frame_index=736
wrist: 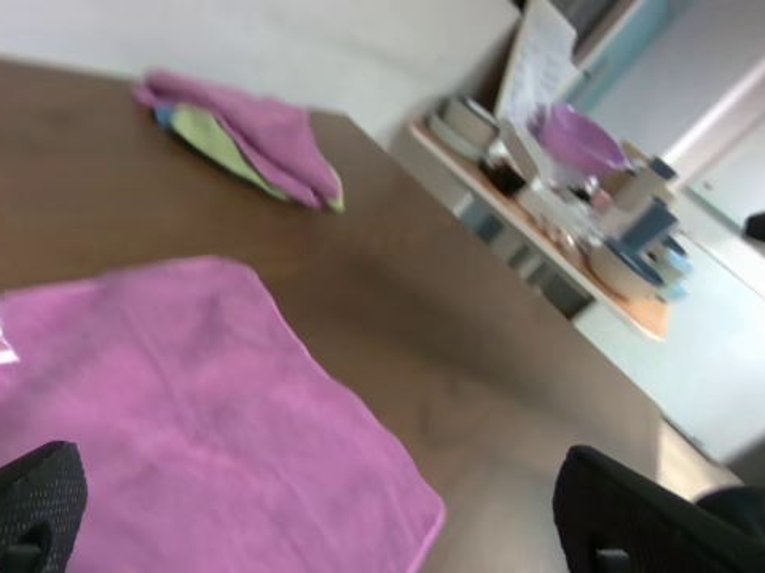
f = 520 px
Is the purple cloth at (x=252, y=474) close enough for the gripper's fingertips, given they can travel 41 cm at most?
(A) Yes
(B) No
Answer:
(A)
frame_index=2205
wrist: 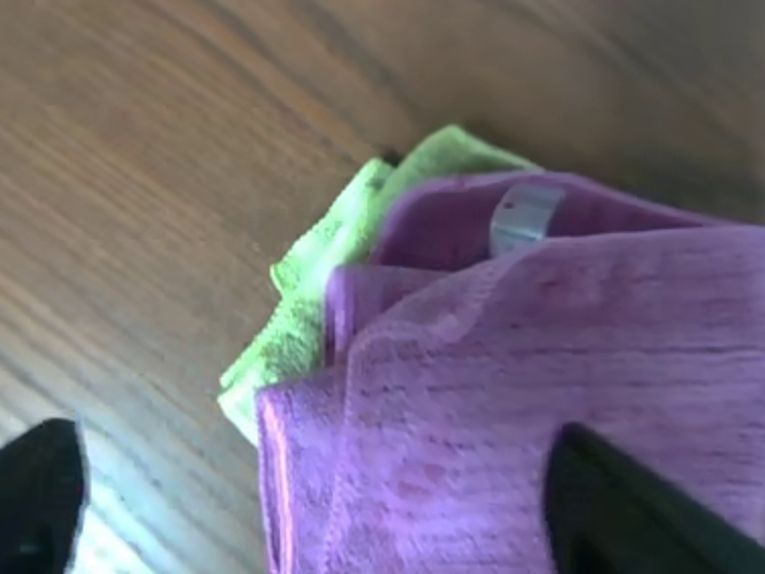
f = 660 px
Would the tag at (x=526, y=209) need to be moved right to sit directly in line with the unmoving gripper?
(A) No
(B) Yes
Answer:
(A)
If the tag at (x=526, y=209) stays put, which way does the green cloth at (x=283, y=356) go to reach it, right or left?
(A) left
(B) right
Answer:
(B)
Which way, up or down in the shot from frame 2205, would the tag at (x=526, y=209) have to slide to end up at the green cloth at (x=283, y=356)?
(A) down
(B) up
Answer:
(A)
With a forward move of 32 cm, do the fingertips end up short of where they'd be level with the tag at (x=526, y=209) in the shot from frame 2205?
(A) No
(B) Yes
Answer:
(A)
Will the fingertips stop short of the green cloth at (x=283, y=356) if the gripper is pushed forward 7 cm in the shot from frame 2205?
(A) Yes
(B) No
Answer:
(A)
